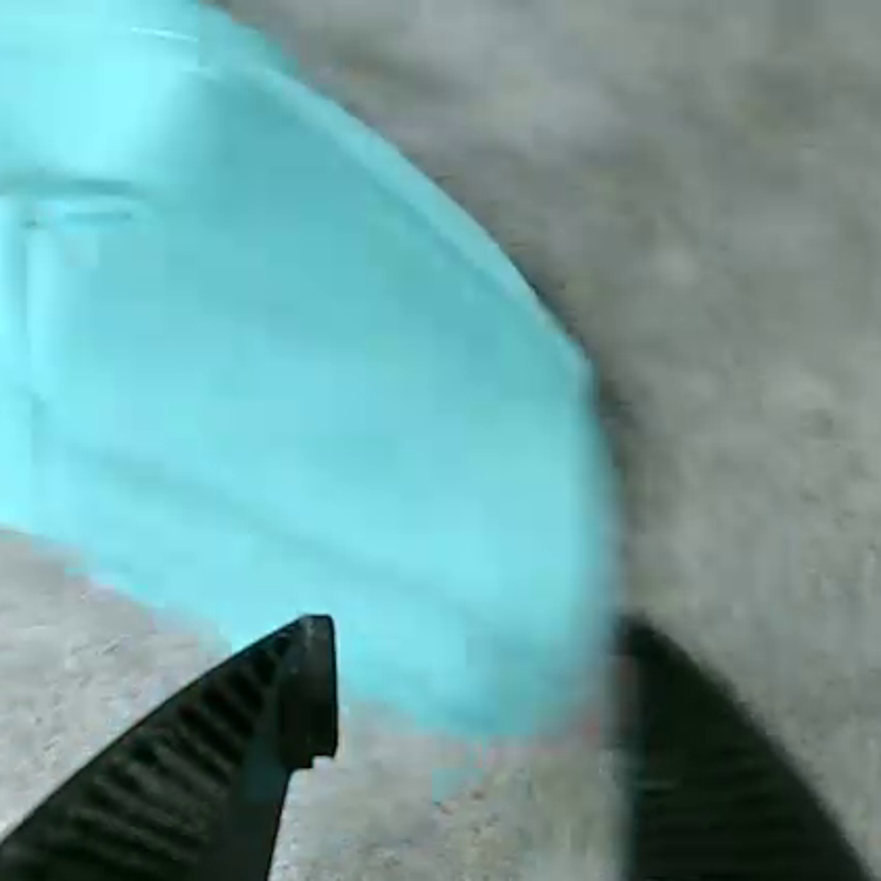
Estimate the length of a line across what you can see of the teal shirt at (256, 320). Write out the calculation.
Physical size ≈ 13.0 cm
Opposite edges: (129, 593), (351, 116)
Size in the image = √((351 − 129)² + (593 − 116)²) = 526 px
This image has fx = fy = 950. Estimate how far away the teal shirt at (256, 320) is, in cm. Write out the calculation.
Distance from the camera = focal length × physical size ÷ size in the image = 950 × 13.0 ÷ 526 = 23.5 cm
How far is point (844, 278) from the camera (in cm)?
23.2
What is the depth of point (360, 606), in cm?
24.8
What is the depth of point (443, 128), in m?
0.22
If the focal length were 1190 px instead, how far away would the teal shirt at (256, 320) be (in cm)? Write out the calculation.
Distance from the camera = focal length × physical size ÷ size in the image = 1190 × 13.0 ÷ 526 = 29.4 cm
